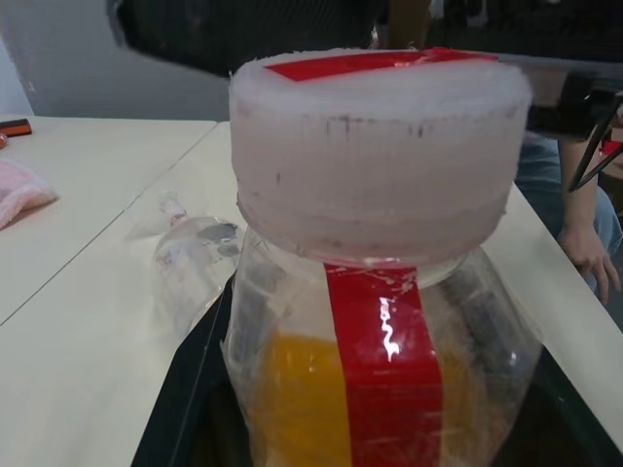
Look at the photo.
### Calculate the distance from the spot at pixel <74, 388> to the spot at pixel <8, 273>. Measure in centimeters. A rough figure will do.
15 cm

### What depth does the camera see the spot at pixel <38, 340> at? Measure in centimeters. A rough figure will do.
24 cm

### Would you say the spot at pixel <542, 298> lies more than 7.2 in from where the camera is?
Yep

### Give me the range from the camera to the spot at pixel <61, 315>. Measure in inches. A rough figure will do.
10 in

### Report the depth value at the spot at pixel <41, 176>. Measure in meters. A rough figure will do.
0.45 m

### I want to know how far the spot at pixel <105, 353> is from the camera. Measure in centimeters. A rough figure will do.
23 cm

